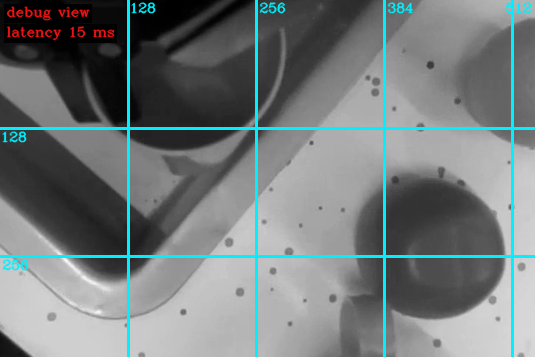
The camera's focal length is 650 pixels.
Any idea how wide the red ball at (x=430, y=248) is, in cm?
4 centimeters.

